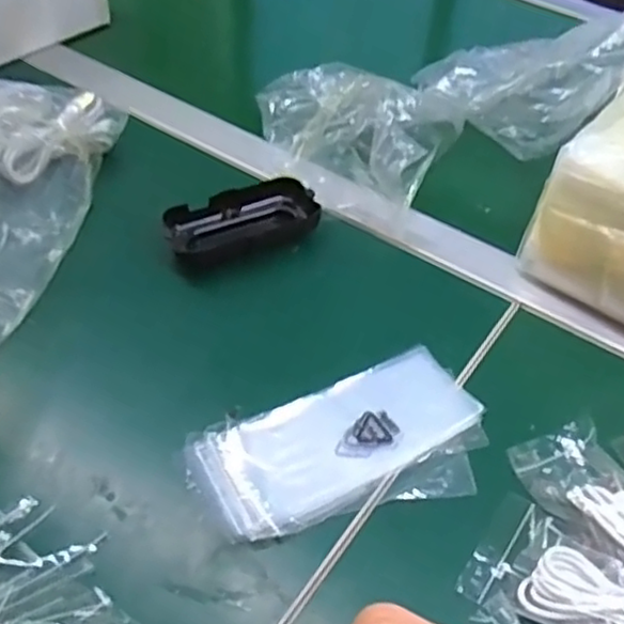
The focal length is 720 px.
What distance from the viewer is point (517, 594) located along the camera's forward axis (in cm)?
36.1

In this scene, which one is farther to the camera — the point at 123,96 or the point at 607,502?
the point at 123,96

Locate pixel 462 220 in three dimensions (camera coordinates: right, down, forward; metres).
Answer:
(0.135, -0.082, 0.649)

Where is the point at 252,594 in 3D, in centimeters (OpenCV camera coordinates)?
(-3.0, 14.5, 36.8)

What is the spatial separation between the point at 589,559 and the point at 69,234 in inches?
15.81

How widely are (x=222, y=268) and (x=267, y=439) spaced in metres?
0.146

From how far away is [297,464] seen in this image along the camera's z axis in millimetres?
416

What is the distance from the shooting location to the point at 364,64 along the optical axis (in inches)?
90.51

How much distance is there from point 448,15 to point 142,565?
6.836 feet

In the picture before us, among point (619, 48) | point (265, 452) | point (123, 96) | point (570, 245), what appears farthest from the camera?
point (123, 96)

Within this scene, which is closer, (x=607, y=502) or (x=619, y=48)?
(x=607, y=502)

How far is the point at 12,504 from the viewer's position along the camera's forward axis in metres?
0.399

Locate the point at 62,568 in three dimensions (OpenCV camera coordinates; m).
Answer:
(-0.127, 0.131, 0.370)

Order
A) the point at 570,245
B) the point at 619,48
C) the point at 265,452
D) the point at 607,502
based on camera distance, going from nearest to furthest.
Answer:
the point at 607,502 → the point at 265,452 → the point at 570,245 → the point at 619,48

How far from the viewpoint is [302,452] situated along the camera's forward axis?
0.422 metres

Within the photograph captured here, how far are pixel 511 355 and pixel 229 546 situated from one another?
0.717 feet

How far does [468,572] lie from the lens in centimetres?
37.4

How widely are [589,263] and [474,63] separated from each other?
0.896 feet

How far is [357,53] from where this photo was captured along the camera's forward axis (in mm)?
2290

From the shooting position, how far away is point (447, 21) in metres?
2.144

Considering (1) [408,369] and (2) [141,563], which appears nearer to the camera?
(2) [141,563]

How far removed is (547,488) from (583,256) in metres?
0.162

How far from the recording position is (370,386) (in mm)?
454
